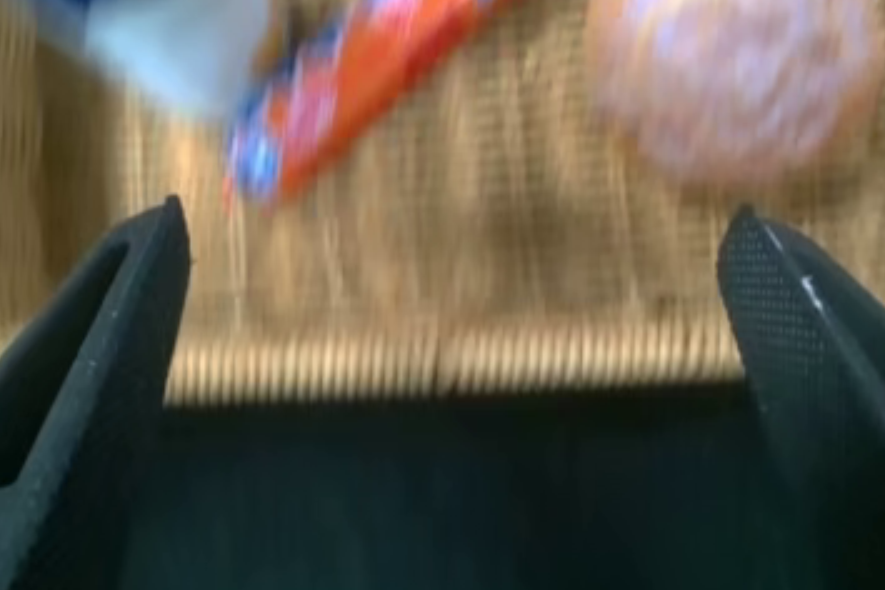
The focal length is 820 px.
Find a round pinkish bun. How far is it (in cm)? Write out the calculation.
Pixel: (741, 33)
Endpoints: (586, 37), (883, 37)
Span in pixels = 883 - 586 = 297 px
True span ≈ 6.8 cm
Distance from the camera = focal length * true span / span in pixels = 820 * 6.8 / 297 = 18.8 cm
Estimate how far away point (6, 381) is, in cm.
9.0
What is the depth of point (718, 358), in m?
0.179
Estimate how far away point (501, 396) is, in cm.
24.7
